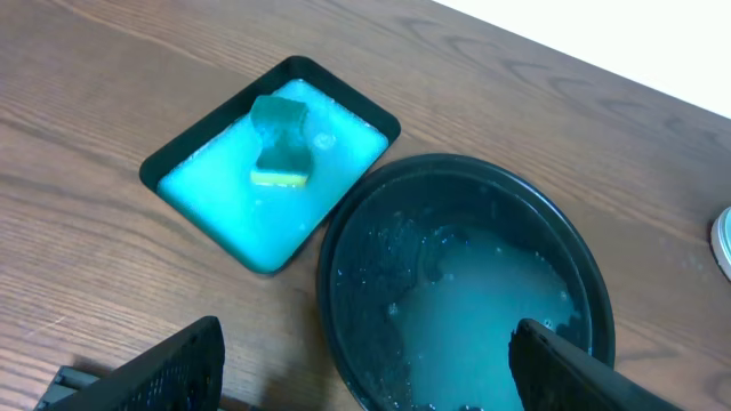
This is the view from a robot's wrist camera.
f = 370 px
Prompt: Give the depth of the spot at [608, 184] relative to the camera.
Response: Approx. 57.8 cm

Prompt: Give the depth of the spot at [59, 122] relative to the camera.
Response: Approx. 42.7 cm

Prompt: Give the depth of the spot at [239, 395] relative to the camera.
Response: Approx. 34.6 cm

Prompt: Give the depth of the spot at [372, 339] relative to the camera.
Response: Approx. 39.1 cm

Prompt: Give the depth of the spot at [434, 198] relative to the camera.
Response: Approx. 48.9 cm

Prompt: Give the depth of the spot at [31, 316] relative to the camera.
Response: Approx. 33.8 cm

